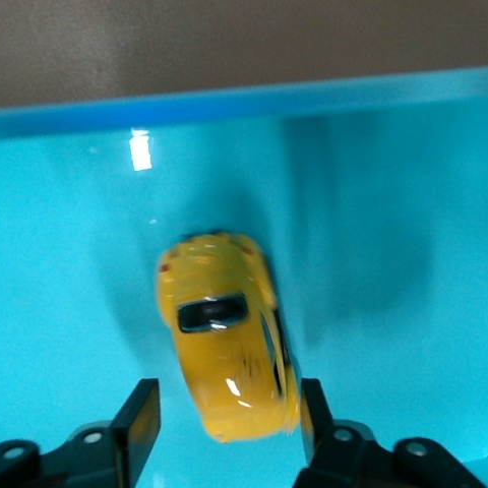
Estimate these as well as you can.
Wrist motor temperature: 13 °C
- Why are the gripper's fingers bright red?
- They aren't red; they're black.
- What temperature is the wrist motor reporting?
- The wrist motor is reporting 13 °C.
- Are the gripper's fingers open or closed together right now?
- The gripper's fingers are open, with a gap between them.
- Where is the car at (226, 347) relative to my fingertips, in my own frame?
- left by 0.0 cm; up by 2.5 cm; back by 1.0 cm
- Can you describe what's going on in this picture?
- A yellow toy car sits on a shiny blue surface with a raised rim, seen from above. Two black gripper fingers reach in from the bottom of the view, one on either side near the car's end. Beyond the blue rim is a plain brownish surface.
